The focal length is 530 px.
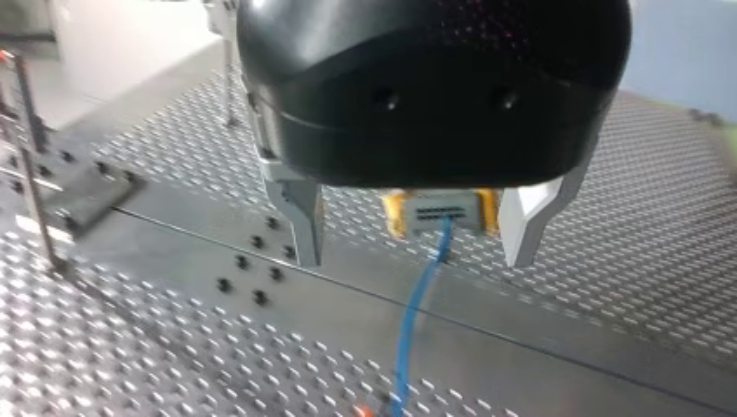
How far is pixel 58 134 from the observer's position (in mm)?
543

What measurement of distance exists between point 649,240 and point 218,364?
468 mm

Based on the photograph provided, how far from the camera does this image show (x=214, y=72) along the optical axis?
733mm

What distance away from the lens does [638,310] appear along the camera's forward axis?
48.0cm

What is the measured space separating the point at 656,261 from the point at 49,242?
0.553 meters

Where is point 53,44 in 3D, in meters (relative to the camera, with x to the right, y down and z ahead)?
(-1.280, -0.704, 2.121)

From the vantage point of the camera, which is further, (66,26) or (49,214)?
(66,26)

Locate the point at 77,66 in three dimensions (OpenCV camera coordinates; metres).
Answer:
(-1.042, -0.540, 1.872)

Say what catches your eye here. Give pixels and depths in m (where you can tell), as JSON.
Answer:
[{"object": "held connector", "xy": [444, 212], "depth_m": 0.324}, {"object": "blue cable", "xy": [412, 320]}]

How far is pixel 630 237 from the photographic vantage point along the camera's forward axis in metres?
0.579

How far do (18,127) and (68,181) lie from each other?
169 millimetres

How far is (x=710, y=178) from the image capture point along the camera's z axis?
74.1 centimetres

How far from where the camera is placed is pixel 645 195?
664 millimetres

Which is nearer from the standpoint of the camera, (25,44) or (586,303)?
(586,303)

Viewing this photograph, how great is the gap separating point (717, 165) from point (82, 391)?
842 mm

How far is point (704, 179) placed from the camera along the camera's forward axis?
735 millimetres

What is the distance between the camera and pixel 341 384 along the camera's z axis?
0.360 meters

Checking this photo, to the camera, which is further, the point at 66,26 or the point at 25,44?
the point at 25,44
